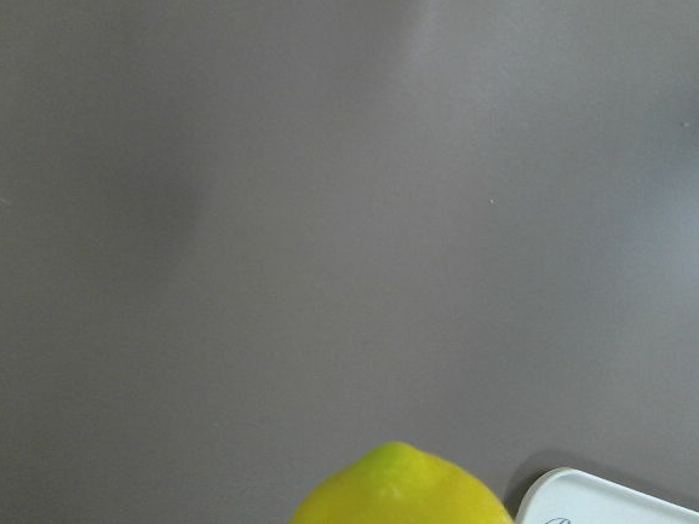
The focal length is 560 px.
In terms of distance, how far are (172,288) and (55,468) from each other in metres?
0.097

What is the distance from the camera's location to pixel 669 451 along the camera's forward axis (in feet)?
1.410

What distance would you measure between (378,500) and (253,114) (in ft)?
0.699

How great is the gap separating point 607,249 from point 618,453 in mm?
150

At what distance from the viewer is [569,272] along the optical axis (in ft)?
1.247

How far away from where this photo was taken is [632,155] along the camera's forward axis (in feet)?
1.306

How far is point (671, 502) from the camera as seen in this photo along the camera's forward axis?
1.422 feet

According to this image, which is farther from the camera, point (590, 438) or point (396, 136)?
point (590, 438)

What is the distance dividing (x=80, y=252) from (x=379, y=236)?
0.504 feet

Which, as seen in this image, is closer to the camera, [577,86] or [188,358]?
[188,358]

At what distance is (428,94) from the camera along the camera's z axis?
1.082 ft

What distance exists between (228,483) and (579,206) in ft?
0.923

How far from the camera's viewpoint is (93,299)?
266 millimetres

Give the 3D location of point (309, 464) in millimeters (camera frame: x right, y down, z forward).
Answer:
(-22, 112, 313)

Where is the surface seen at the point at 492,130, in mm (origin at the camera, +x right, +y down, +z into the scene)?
(89, -82, 349)

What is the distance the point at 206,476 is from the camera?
11.45 inches

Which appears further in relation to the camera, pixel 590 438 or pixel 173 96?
pixel 590 438

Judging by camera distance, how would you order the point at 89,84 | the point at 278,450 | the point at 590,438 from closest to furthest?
1. the point at 89,84
2. the point at 278,450
3. the point at 590,438

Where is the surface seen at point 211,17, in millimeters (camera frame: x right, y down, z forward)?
(-68, -121, 280)

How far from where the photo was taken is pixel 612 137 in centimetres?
38.9

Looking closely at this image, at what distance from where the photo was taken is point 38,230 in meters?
0.256

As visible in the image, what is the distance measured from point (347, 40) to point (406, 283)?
14.1 centimetres

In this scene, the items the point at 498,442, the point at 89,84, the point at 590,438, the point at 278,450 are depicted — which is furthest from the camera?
the point at 590,438
